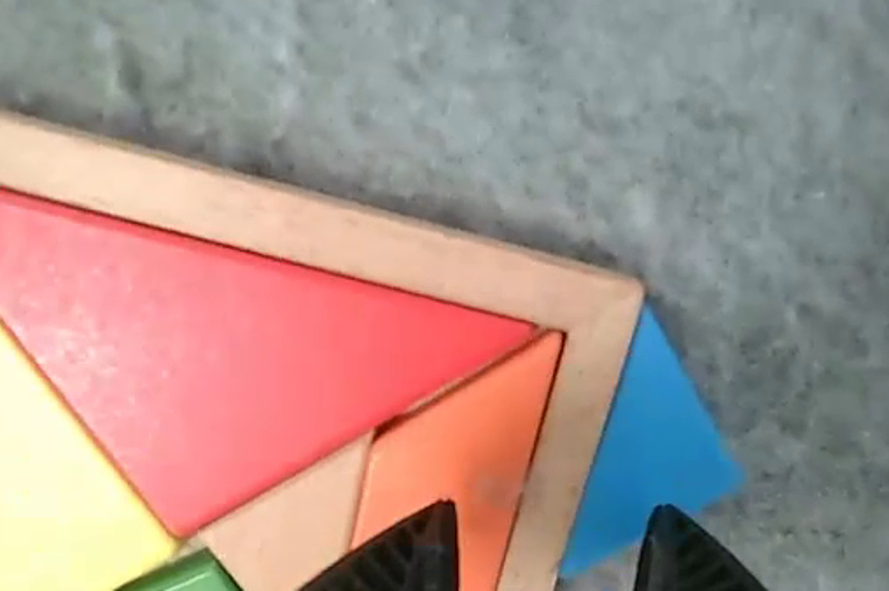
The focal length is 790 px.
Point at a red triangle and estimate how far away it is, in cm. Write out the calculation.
Position in the image: (219, 366)
Endpoints: (169, 527), (239, 253)
Apparent span = √((239 - 169)² + (527 - 253)²) = 283 px
True span ≈ 4.7 cm
Distance = focal length · true span / apparent span = 790 · 4.7 / 283 = 13.1 cm
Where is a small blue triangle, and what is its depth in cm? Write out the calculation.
Position in the image: (664, 453)
Endpoints: (600, 440), (738, 484)
Apparent span = √((738 - 600)² + (484 - 440)²) = 145 px
True span ≈ 2.4 cm
Distance = focal length · true span / apparent span = 790 · 2.4 / 145 = 13.1 cm
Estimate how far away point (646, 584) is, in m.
0.116
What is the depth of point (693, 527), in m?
0.117
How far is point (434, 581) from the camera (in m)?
0.112
